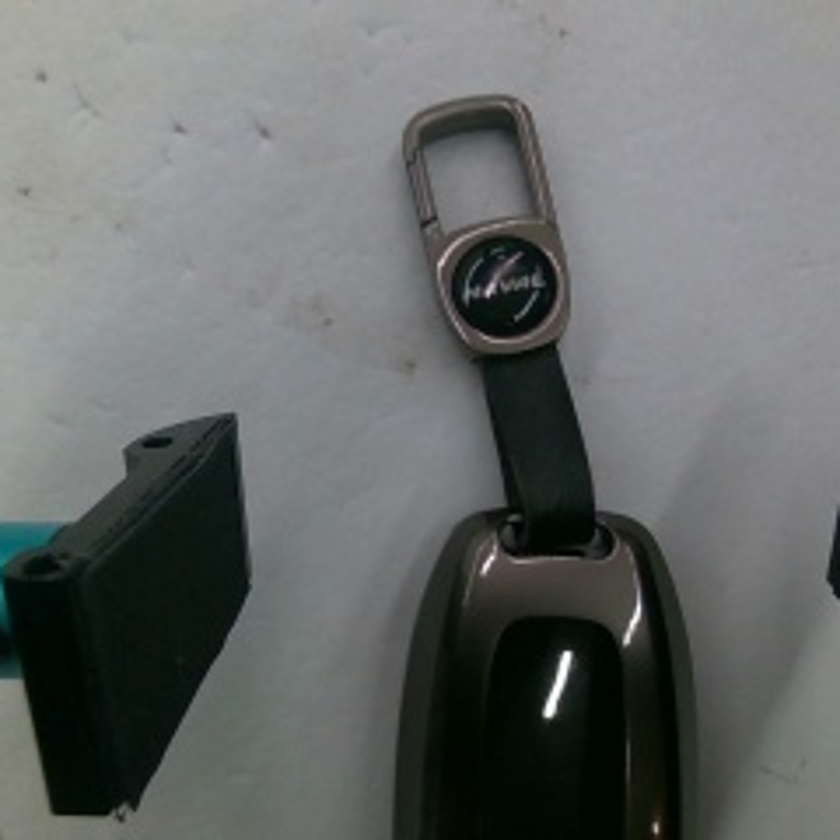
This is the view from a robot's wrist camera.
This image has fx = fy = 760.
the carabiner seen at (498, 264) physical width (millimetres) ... 21
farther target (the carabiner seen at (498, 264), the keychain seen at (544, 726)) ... carabiner
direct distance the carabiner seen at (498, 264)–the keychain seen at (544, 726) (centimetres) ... 6.6
